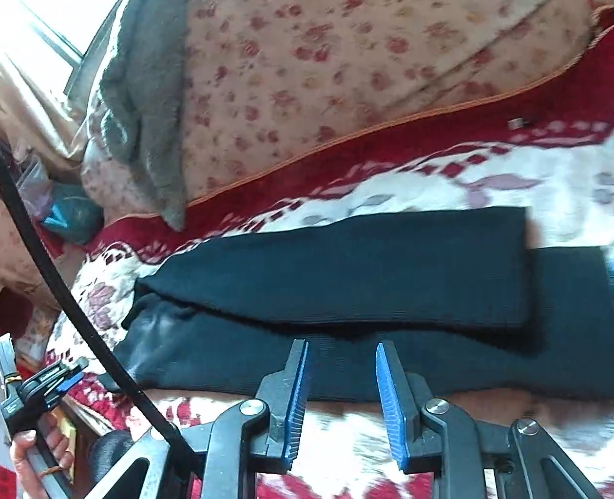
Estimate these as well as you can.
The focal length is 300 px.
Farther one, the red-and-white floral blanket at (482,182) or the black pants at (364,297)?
the red-and-white floral blanket
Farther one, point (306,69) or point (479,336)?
point (306,69)
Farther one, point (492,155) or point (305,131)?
point (305,131)
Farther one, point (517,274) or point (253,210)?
point (253,210)
